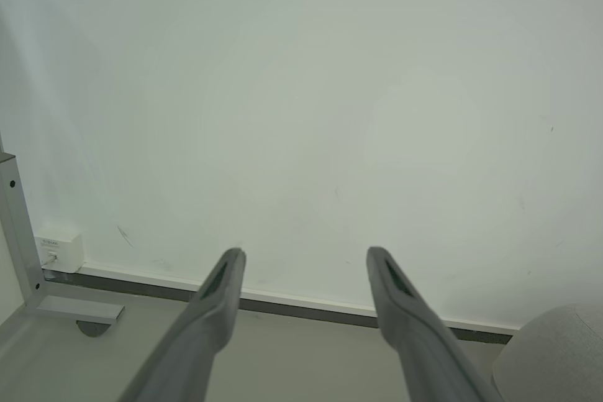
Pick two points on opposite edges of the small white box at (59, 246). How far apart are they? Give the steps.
Physical size ≈ 10.1 cm
Edge pixels: (59, 228), (59, 271)
Size in the image = 271 - 228 = 43 px
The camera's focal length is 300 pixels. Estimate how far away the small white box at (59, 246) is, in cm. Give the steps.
Depth = focal length × physical size / size in the image = 300 × 10.1 / 43 = 70.5 cm
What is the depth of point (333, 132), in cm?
60.9
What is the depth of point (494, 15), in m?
0.517
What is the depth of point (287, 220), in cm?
70.0
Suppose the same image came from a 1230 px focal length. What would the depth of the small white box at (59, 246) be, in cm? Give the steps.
Depth = focal length × physical size / size in the image = 1230 × 10.1 / 43 = 288.9 cm
